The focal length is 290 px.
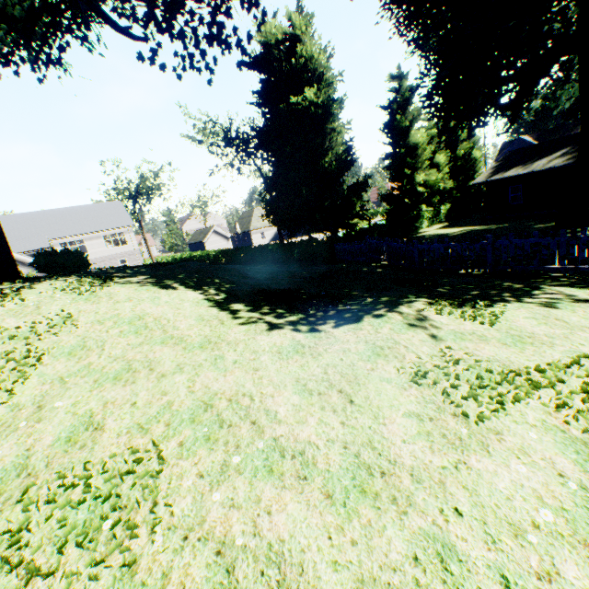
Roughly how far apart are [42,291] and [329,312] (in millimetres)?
8083

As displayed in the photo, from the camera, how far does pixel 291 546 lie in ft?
7.62

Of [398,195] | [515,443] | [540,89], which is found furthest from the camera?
[398,195]

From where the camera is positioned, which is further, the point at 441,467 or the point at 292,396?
the point at 292,396

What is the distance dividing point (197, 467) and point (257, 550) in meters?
1.06

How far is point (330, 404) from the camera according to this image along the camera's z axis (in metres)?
3.84

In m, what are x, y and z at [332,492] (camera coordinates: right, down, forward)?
(0.35, 1.82, 2.70)

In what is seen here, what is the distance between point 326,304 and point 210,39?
1344 cm

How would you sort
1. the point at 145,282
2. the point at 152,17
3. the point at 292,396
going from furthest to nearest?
1. the point at 152,17
2. the point at 145,282
3. the point at 292,396

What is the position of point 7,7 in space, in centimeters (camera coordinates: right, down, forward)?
(-968, -968, 995)

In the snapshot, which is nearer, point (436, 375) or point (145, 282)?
point (436, 375)

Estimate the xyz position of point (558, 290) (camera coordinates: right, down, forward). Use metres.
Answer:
(6.53, -0.10, 7.29)

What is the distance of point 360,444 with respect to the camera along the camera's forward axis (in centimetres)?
323

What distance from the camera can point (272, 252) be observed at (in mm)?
31500

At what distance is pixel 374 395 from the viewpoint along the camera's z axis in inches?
156

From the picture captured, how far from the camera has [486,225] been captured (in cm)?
2538

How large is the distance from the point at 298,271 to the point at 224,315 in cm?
681

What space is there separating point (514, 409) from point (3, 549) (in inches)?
204

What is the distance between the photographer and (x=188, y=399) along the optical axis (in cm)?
420

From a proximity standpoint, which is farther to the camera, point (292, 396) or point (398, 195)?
point (398, 195)

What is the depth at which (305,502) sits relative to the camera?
2.62 metres

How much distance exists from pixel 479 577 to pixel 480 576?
1 cm

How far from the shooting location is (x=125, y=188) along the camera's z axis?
56.0 m
